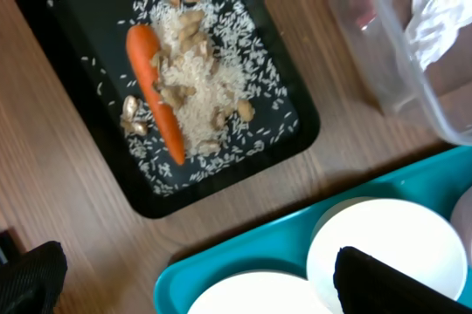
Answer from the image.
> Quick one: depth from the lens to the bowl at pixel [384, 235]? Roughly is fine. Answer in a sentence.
From the viewpoint of this photo, the bowl at pixel [384, 235] is 23 cm away.
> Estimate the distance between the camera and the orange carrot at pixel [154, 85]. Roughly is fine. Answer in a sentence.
The estimated depth of the orange carrot at pixel [154, 85] from the camera is 26 cm.
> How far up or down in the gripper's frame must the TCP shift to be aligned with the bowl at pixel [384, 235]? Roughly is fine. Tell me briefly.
Move the gripper 9 cm down.
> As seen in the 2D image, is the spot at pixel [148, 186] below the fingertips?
No.
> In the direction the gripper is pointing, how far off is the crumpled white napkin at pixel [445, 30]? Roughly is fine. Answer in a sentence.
Along where the gripper points, the separation between its tips and the crumpled white napkin at pixel [445, 30] is 17 cm.
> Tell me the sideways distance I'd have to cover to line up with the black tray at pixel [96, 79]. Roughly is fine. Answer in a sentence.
To line the gripper up with the black tray at pixel [96, 79], it needs to move 11 cm left.
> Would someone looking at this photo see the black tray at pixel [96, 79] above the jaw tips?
Yes.
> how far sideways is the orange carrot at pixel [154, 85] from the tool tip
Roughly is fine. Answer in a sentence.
The left/right gap between the gripper fingers and the orange carrot at pixel [154, 85] measures 4 cm left.
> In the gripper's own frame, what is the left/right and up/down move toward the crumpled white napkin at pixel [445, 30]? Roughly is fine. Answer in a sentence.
In the wrist camera view, aligning the jaws with the crumpled white napkin at pixel [445, 30] takes a move of 19 cm right and 6 cm up.
